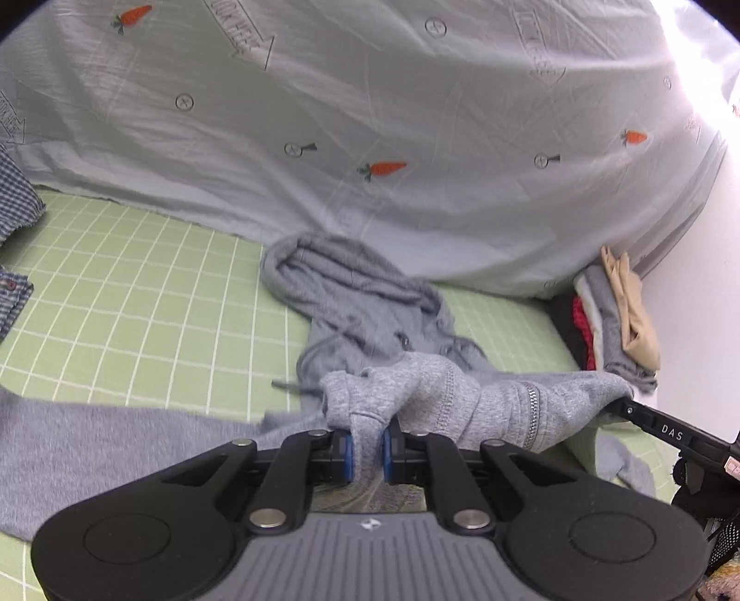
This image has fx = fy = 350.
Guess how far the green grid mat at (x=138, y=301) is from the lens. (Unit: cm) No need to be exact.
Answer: I'd estimate 31 centimeters.
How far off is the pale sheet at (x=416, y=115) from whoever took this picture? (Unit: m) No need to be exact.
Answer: Close to 0.42 meters.
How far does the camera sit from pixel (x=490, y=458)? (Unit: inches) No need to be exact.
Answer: 3 inches or so.
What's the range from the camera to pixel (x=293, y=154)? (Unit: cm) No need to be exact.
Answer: Approximately 45 centimeters.
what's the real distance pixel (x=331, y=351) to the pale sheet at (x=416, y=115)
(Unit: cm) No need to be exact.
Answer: They're about 35 centimeters apart.
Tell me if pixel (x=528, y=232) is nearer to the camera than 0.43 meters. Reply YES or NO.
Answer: NO
